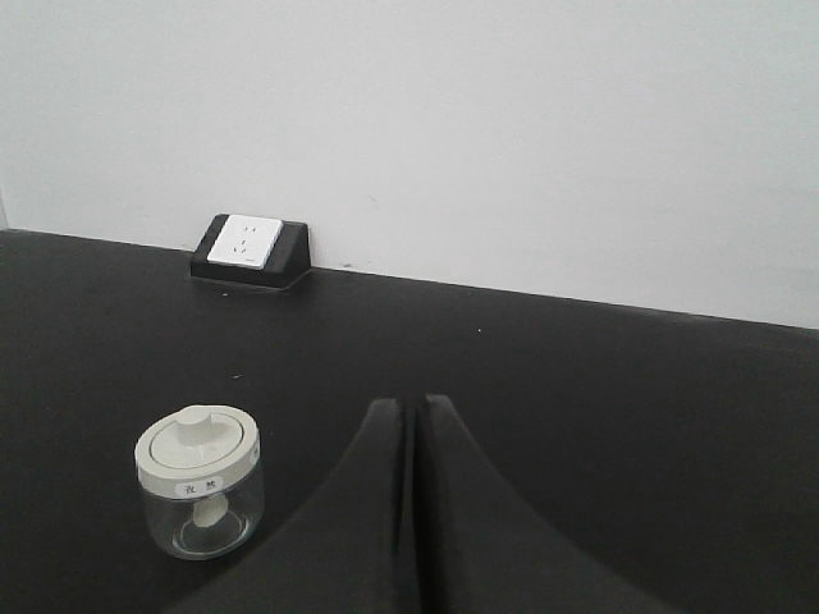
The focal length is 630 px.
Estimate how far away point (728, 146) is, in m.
0.71
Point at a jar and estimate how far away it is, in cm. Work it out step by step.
Position in the image: (197, 454)
Edge pixels: (191, 406), (211, 556)
Apparent size = √((211 − 191)² + (556 − 406)²) = 151 px
Physical size ≈ 10.4 cm
Depth = focal length × physical size ÷ apparent size = 630 × 10.4 ÷ 151 = 43.4 cm
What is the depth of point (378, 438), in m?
0.10
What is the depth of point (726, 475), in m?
0.52
